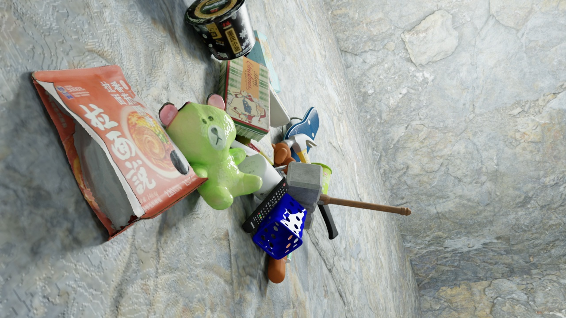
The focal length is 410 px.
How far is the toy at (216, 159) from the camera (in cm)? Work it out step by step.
Edges: (170, 102), (224, 209)
Real span parallel to the image plane ≈ 20.9 cm
Span in the image = √((224 − 170)² + (209 − 102)²) = 120 px
Distance = focal length × real span / span in the image = 410 × 20.9 / 120 = 71.4 cm
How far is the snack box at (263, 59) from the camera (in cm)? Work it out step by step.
Edges: (258, 31), (276, 92)
Real span parallel to the image plane ≈ 18.0 cm
Span in the image = √((276 − 258)² + (92 − 31)²) = 64 px
Distance = focal length × real span / span in the image = 410 × 18.0 / 64 = 115.3 cm
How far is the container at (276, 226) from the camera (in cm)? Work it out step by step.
Edges: (304, 207), (266, 252)
Real span parallel to the image plane ≈ 13.2 cm
Span in the image = √((304 − 266)² + (252 − 207)²) = 59 px
Distance = focal length × real span / span in the image = 410 × 13.2 / 59 = 91.7 cm
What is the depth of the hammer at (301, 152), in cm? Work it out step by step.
Edges: (287, 139), (337, 235)
Real span parallel to the image plane ≈ 31.3 cm
Span in the image = √((337 − 287)² + (235 − 139)²) = 108 px
Distance = focal length × real span / span in the image = 410 × 31.3 / 108 = 118.8 cm
